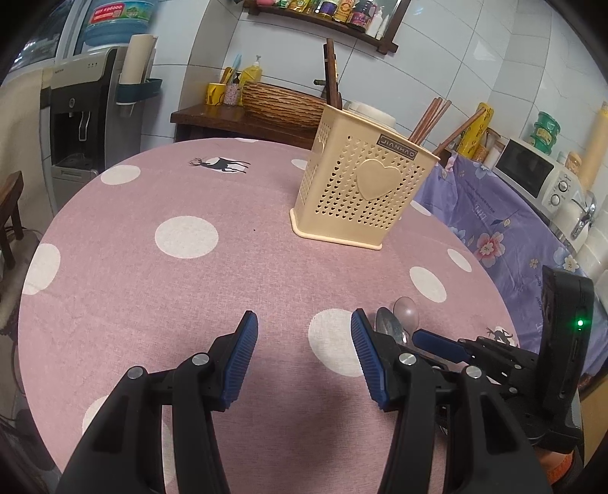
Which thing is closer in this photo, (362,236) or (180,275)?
(180,275)

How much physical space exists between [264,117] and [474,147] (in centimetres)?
107.8

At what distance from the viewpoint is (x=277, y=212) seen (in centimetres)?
31.0

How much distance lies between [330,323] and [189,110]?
2.921 feet

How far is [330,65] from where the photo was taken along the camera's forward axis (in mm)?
191

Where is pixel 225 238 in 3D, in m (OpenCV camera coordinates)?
(-0.086, -0.018, 0.241)

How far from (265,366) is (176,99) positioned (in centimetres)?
91.4

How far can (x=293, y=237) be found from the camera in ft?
0.917

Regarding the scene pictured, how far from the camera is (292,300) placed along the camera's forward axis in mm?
209

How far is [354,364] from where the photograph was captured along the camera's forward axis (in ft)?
0.584

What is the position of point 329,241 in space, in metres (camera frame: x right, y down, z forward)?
(0.032, -0.017, 0.296)

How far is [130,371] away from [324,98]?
3.856ft

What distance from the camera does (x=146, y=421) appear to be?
47 millimetres

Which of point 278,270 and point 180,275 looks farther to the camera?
point 278,270

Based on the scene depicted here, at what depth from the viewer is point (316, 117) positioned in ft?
2.388

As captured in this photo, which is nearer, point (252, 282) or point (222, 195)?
point (252, 282)

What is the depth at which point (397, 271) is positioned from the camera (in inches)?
11.87

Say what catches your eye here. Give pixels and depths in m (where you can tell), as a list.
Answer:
- purple flowered cloth (494,212): 0.717 m
- wooden sideboard (236,121): 0.656 m
- water dispenser (79,113)
- microwave (532,175)
- holder (364,193): 0.254 m
